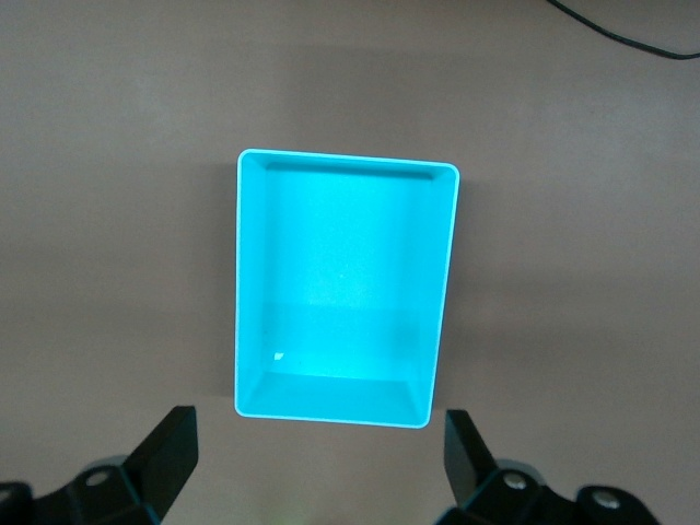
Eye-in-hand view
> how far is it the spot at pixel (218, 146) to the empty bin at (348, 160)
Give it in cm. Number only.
18.9
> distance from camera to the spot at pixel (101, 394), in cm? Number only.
62.6
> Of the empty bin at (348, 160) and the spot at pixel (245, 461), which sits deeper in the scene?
spot at pixel (245, 461)
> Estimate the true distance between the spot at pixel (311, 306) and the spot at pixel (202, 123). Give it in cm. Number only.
28.2
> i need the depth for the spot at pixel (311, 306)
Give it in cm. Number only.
59.3
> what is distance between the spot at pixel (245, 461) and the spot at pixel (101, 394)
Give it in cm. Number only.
23.8
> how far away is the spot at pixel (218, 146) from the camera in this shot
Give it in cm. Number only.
55.1
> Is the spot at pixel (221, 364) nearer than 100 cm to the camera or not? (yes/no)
Yes.
